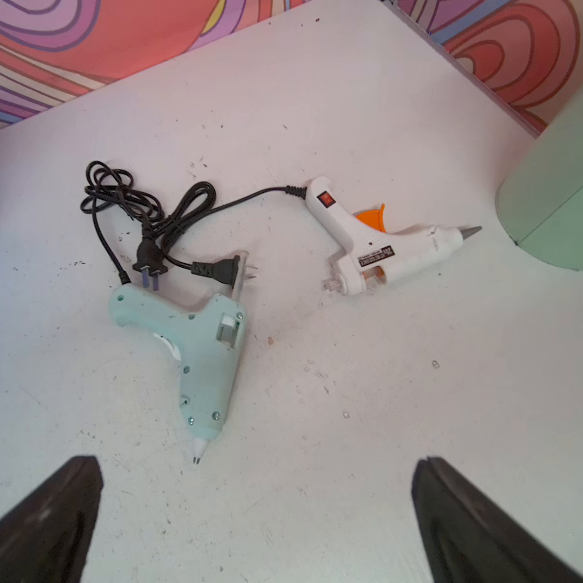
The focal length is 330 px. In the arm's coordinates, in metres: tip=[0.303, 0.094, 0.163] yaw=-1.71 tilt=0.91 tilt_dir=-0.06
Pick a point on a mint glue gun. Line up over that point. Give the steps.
Mint glue gun: at (202, 354)
Where the gripper would land: (285, 466)
Error right in the image: about -0.060 m
Error up in the image: about 0.071 m
Image right, in the arm's axes = (cos(yaw), sin(yaw)) = (cos(-1.71), sin(-1.71)) = (-0.139, -0.990)
Image up, in the arm's axes = (-sin(yaw), cos(yaw)) = (0.990, -0.139)
Move = error right * image right + error up * image up = -0.060 * (-0.139, -0.990) + 0.071 * (0.990, -0.139) = (0.079, 0.050) m
New position = tip + move = (0.303, 0.094) + (0.079, 0.050) = (0.382, 0.144) m
Length of the move = sqrt(0.079^2 + 0.050^2) = 0.093 m
Lined up already (within 0.02 m)? 0.093 >= 0.02, so no
